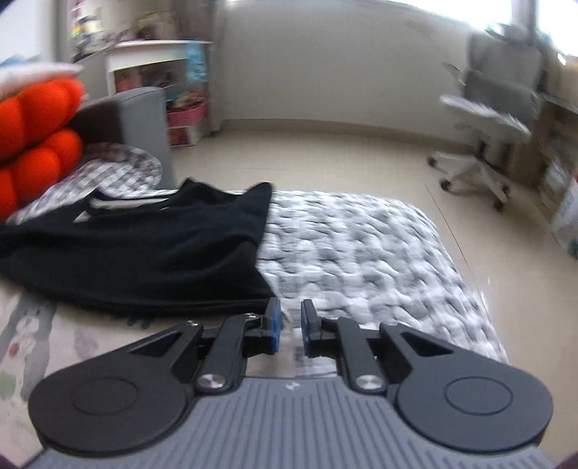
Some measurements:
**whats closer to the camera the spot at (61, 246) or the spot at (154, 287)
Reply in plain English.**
Should be the spot at (154, 287).

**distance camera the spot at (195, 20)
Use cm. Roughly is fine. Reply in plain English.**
It's 130 cm away.

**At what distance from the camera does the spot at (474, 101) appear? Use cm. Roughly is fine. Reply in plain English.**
I'd estimate 115 cm.

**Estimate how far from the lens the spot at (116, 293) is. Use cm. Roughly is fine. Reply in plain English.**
It's about 17 cm away.

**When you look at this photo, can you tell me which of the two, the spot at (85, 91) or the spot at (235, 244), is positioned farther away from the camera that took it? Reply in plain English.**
That's the spot at (85, 91).

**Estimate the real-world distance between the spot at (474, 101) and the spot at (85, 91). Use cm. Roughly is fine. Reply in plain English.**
That's roughly 203 cm.

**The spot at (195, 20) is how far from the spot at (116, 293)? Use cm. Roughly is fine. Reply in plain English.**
Best guess: 199 cm.

